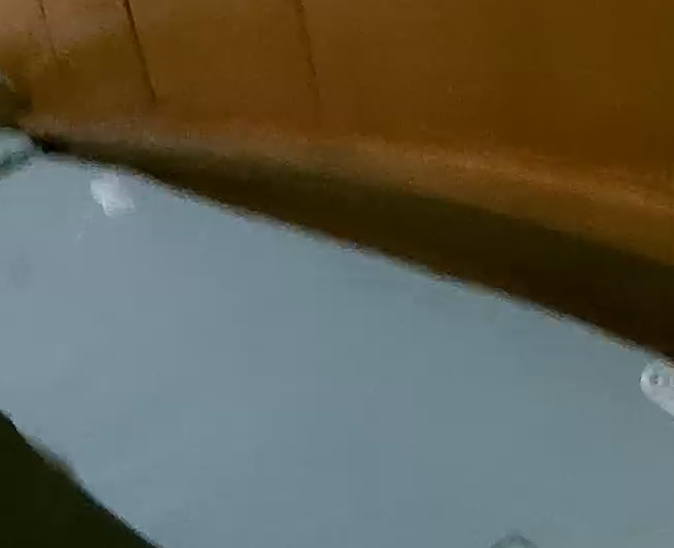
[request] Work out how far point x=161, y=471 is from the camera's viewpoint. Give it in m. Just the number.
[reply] 0.29
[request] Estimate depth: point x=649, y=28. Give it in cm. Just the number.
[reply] 26
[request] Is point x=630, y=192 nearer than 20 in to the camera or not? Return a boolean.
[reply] True
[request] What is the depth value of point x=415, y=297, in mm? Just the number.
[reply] 384
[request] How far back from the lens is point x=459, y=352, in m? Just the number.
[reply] 0.33
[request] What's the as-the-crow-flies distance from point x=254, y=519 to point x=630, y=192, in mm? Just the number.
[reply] 184
